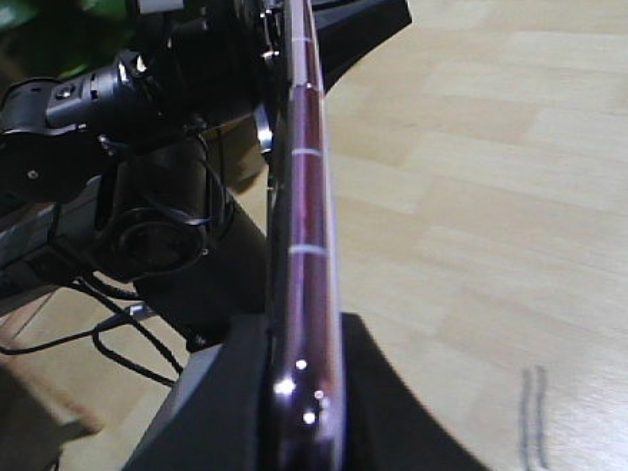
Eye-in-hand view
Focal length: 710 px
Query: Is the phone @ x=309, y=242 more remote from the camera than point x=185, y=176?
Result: no
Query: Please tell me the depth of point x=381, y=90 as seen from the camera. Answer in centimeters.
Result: approx. 190.1 centimeters
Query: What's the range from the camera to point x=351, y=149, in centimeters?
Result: approx. 180.3 centimeters
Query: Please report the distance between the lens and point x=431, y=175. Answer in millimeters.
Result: approx. 1638 millimeters
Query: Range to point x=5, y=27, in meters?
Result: approx. 1.415 meters
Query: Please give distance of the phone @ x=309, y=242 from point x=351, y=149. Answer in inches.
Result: approx. 67.1 inches
